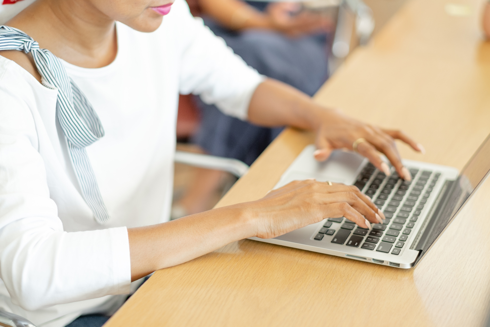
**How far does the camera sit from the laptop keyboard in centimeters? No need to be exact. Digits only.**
110

